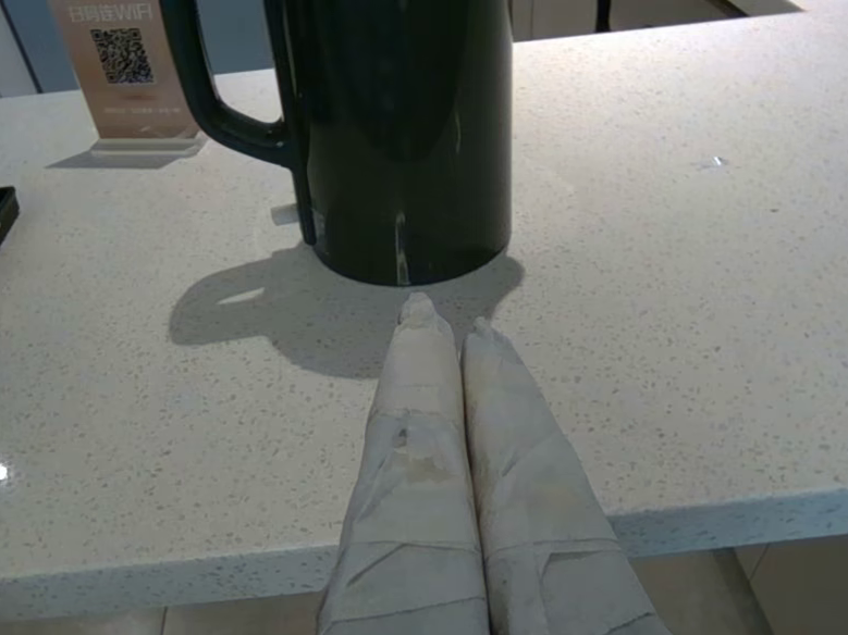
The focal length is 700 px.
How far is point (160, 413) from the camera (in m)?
0.379
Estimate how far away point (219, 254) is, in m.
0.487
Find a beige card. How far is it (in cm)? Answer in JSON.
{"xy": [155, 101], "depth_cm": 59.3}
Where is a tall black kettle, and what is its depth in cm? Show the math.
Position in the image: (386, 137)
Opposite edges: (220, 142), (509, 142)
Size in pixels = 509 - 220 = 289 px
Actual size ≈ 17.1 cm
Distance from the camera = focal length * actual size / size in pixels = 700 * 17.1 / 289 = 41.4 cm
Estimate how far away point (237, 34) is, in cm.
172.9
